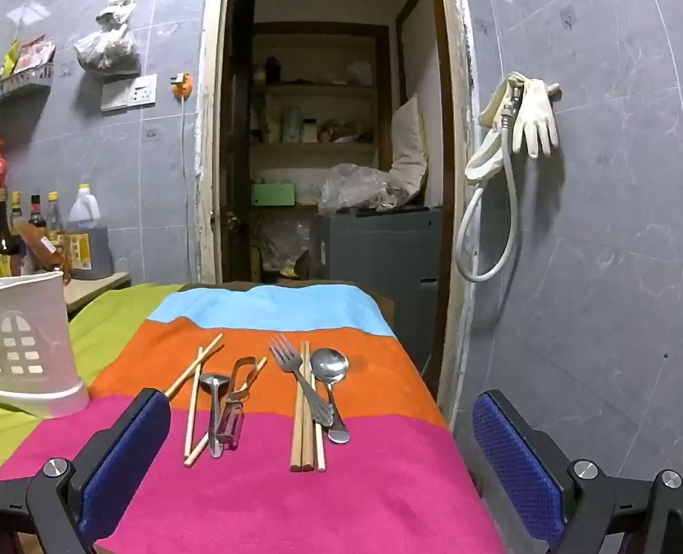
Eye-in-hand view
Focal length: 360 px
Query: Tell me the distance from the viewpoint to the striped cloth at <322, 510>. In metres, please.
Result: Close to 0.184 metres.
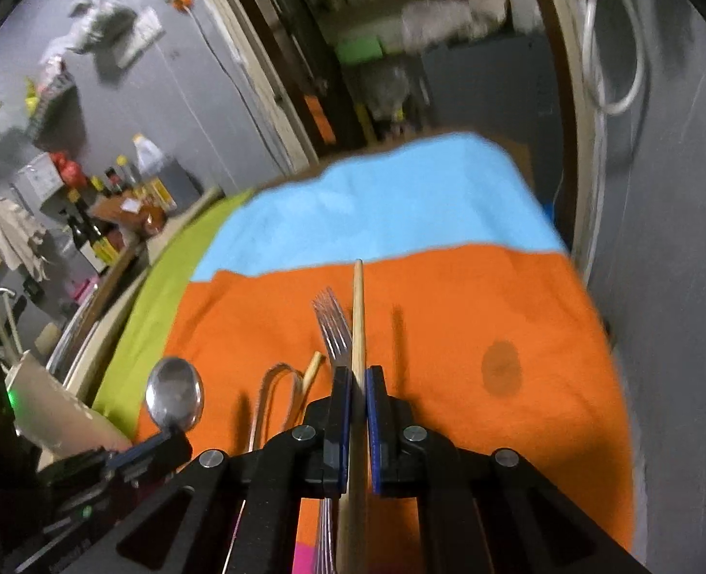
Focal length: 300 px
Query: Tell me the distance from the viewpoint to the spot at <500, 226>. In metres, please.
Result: Close to 0.196 metres.
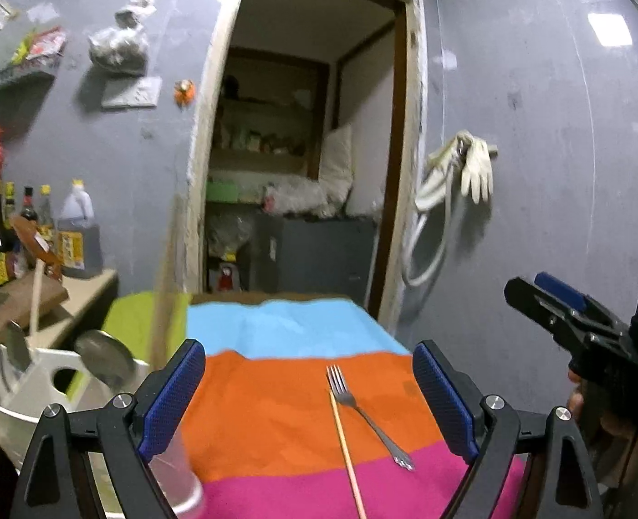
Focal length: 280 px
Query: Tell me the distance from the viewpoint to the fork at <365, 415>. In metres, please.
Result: Close to 0.288 metres.
